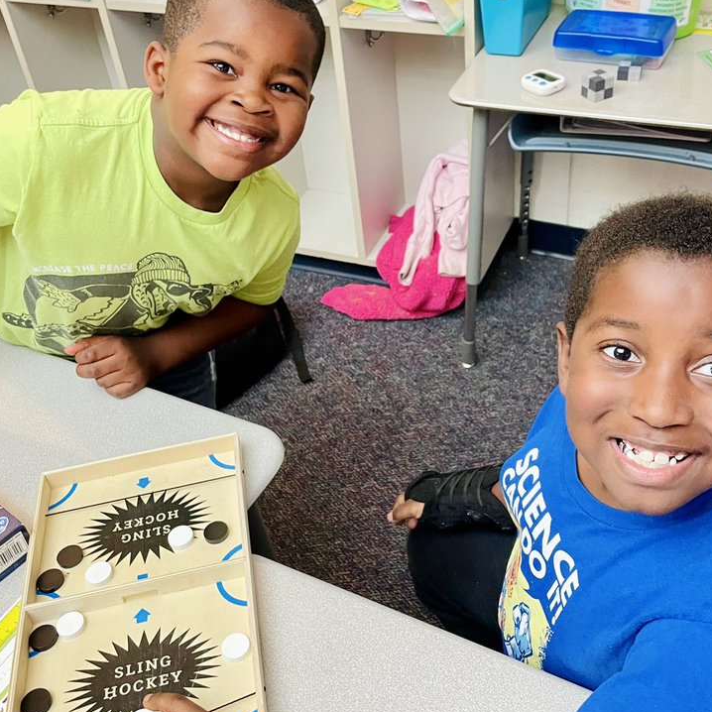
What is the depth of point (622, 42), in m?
1.797
